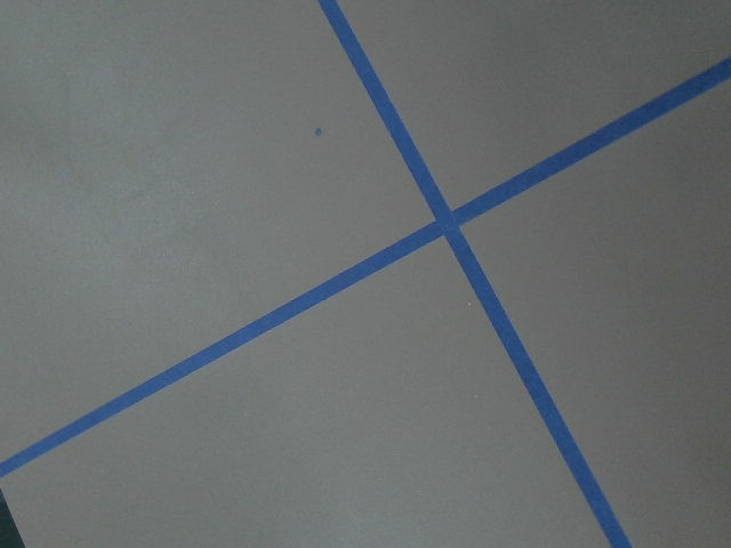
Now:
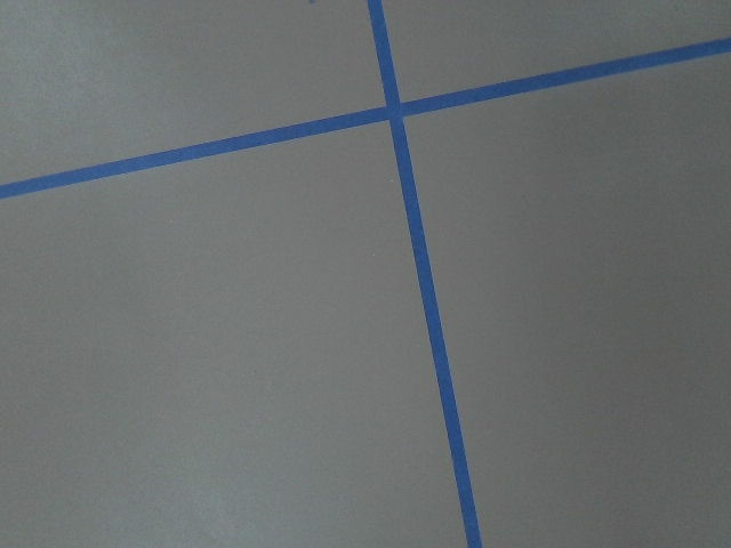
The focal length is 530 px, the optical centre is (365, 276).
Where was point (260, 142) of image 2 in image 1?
[312, 301]
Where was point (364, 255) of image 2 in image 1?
[464, 395]
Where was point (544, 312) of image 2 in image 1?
[714, 410]
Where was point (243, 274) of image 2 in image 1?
[337, 449]
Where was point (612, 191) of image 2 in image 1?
out of view
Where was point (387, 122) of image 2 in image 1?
[443, 238]
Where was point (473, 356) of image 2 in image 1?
[637, 486]
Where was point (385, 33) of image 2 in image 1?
[409, 140]
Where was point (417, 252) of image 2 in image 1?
[526, 377]
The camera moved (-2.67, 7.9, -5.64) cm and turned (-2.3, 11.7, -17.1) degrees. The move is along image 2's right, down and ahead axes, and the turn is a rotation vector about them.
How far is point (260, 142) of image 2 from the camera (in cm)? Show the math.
In image 1: (312, 301)
Lens distortion: small
Without the rotation = (312, 301) rotated by (2.3, -11.7, 17.1) degrees = (198, 247)
Shift in y = 247 - 142 = 105 px
Pixels from centre = 247 - 276 = -29 px
Depth = (focal length · move down - pixels from centre · move ahead) / shift = (530 · 7.9 - (-29) · (-5.64)) / 105 = (4187 - 163.56) / 105 = 4023.44 / 105 = 38.3 cm
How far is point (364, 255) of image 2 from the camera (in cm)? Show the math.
In image 1: (464, 395)
Lens distortion: small
Without the rotation = (464, 395) rotated by (2.3, -11.7, 17.1) degrees = (321, 379)
Shift in y = 379 - 255 = 124 px
Pixels from centre = 379 - 276 = 103 px
Depth = (focal length · move down - pixels from centre · move ahead) / shift = (530 · 7.9 - 103 · (-5.64)) / 124 = (4187 - (-580.92)) / 124 = 4767.92 / 124 = 38.5 cm
